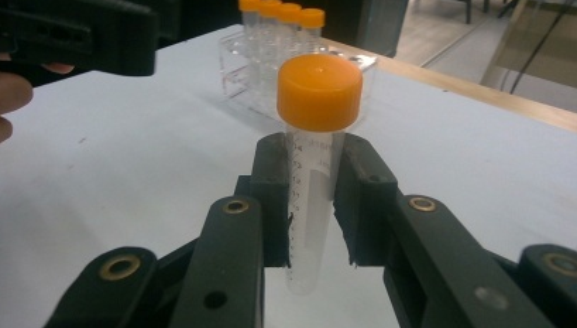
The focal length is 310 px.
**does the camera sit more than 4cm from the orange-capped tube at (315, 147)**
yep

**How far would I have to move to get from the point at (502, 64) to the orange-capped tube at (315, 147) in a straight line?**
around 159.9cm

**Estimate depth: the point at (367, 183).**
around 7.3cm

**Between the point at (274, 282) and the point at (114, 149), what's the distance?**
around 21.3cm

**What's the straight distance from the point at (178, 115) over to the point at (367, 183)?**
around 32.1cm

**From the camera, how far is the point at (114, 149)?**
around 30.4cm

